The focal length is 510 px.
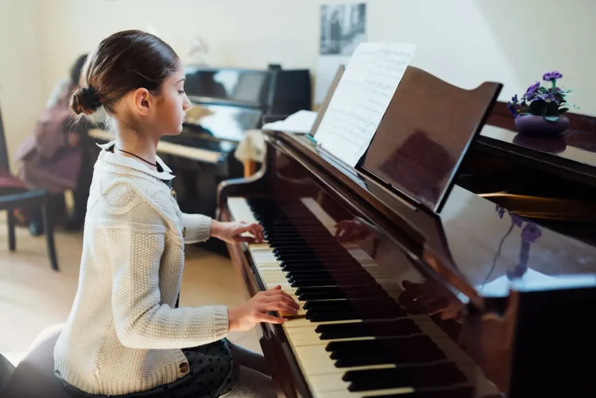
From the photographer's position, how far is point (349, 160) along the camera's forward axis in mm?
1329

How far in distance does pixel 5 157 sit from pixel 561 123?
11.9 ft

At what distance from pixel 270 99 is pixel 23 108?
2.16 meters

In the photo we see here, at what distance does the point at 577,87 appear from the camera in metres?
1.81

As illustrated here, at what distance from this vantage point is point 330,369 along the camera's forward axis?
0.96 metres

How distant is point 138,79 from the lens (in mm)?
1180

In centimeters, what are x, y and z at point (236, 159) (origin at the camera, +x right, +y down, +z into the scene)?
(-38, -24, 316)

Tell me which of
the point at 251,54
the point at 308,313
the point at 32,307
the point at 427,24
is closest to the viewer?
the point at 308,313

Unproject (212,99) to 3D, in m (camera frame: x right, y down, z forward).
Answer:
(-0.59, -0.69, 3.52)

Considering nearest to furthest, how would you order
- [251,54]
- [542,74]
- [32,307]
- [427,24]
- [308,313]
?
[308,313] → [542,74] → [427,24] → [32,307] → [251,54]

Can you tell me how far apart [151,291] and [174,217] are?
201mm

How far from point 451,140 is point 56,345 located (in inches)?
42.9

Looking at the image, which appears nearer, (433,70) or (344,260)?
(344,260)

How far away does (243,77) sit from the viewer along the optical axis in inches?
133

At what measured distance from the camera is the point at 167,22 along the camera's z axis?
159 inches

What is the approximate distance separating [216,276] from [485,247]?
2679 millimetres

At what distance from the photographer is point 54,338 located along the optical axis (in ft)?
4.75

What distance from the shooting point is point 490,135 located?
149cm

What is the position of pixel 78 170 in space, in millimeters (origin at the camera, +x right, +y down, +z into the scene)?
(-1670, -220, 3908)

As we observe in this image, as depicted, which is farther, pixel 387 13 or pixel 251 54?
pixel 251 54

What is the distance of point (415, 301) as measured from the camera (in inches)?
33.9

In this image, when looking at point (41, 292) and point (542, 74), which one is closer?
point (542, 74)

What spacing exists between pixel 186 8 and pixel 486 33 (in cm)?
260
